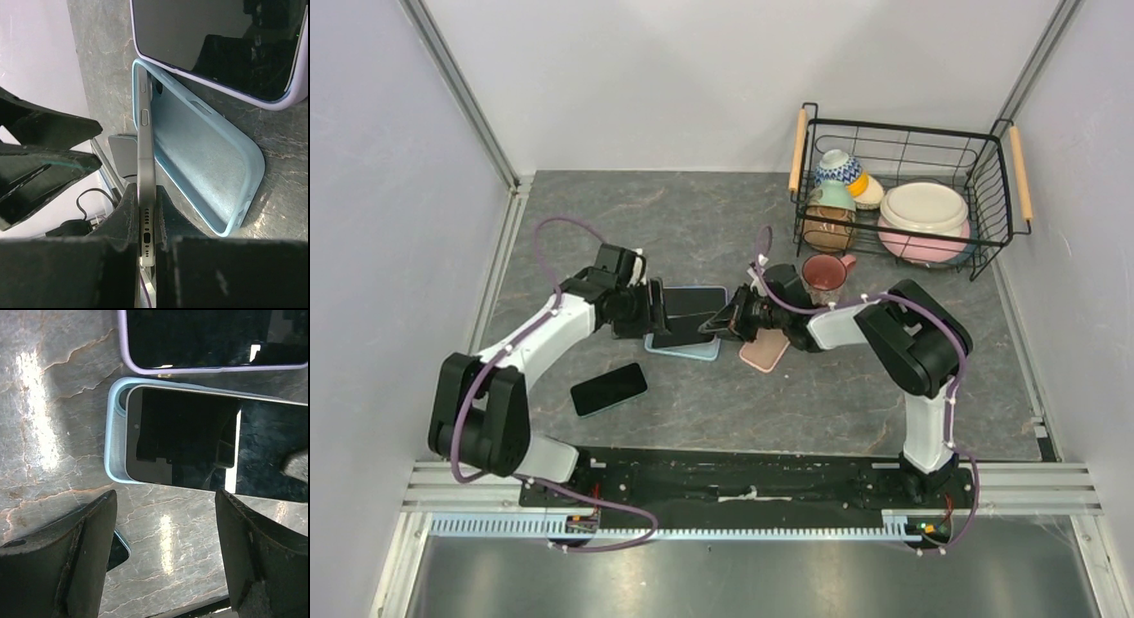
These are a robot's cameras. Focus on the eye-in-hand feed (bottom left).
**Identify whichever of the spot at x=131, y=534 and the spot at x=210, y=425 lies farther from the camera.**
spot at x=131, y=534

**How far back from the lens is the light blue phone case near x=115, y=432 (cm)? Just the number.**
18.6

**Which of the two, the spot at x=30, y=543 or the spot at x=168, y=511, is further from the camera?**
spot at x=168, y=511

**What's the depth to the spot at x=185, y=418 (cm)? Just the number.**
16.3

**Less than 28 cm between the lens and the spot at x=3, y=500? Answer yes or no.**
yes

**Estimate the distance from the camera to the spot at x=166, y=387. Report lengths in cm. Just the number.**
15.9

